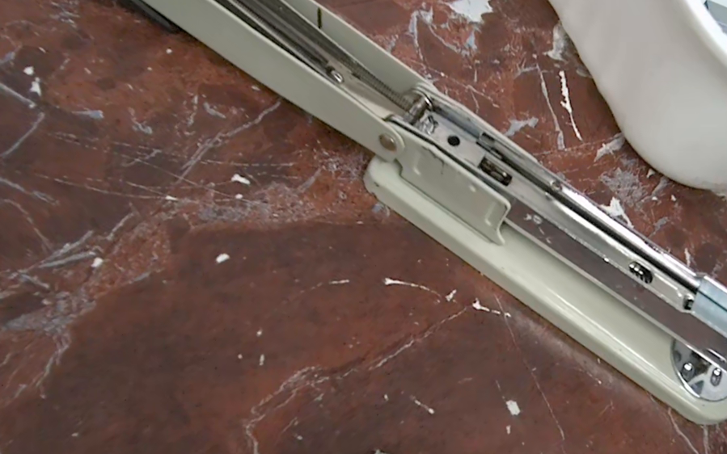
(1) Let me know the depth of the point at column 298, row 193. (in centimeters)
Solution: 19.2
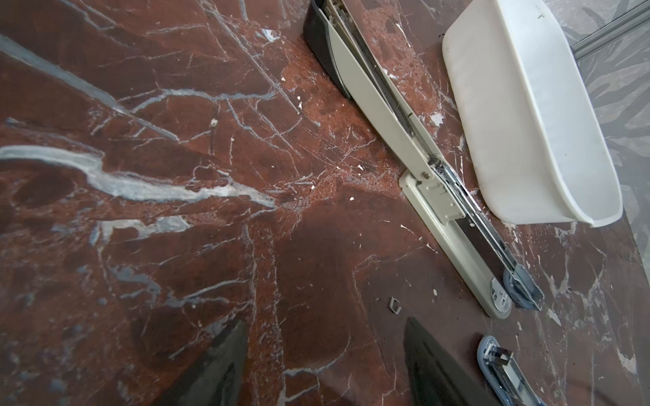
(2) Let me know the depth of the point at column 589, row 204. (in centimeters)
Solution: 24.7
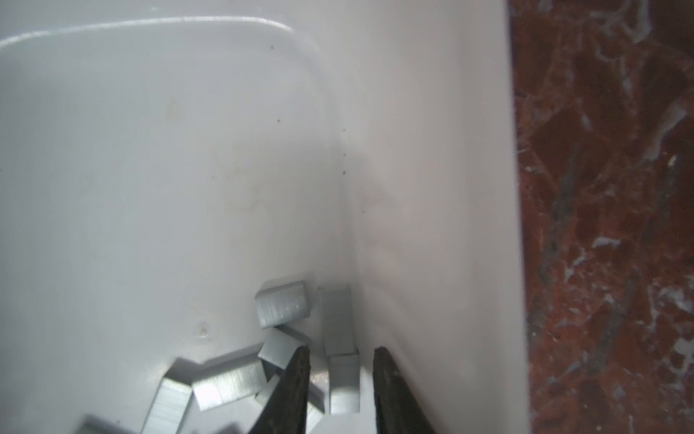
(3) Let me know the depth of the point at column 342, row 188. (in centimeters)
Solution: 9.8
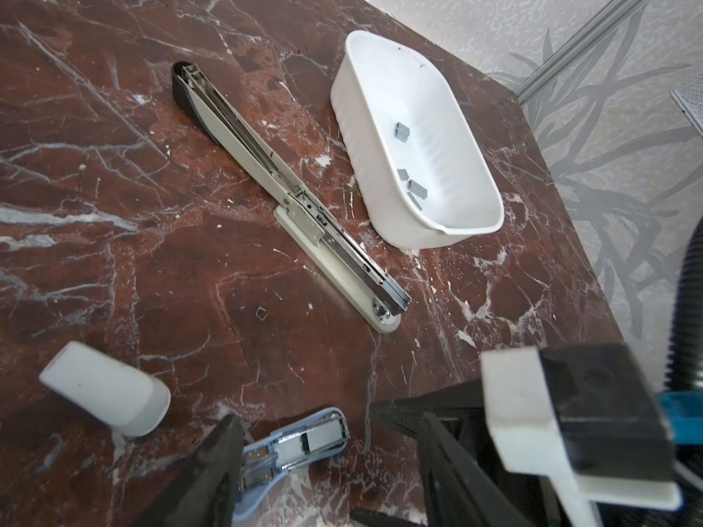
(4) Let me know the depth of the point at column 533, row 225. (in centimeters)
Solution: 53.3
